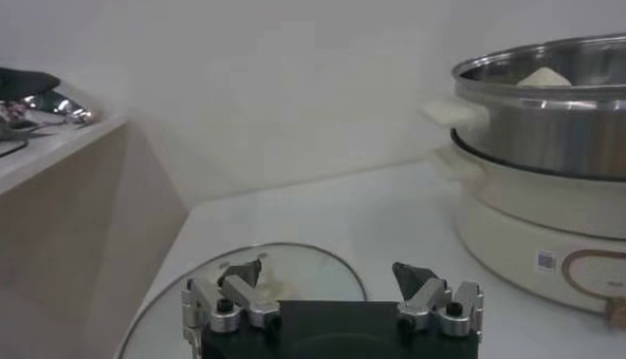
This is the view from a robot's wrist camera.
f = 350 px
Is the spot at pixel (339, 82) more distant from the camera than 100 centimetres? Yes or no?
no
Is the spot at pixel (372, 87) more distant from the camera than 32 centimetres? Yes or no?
yes
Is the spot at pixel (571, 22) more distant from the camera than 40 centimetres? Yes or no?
yes
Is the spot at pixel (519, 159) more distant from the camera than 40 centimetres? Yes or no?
no
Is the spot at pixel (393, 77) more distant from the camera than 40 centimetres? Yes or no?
yes
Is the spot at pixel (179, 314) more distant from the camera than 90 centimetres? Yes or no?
no
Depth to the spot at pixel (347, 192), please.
Approximately 64.4 centimetres.
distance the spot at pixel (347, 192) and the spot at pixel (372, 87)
20.4 centimetres or so.
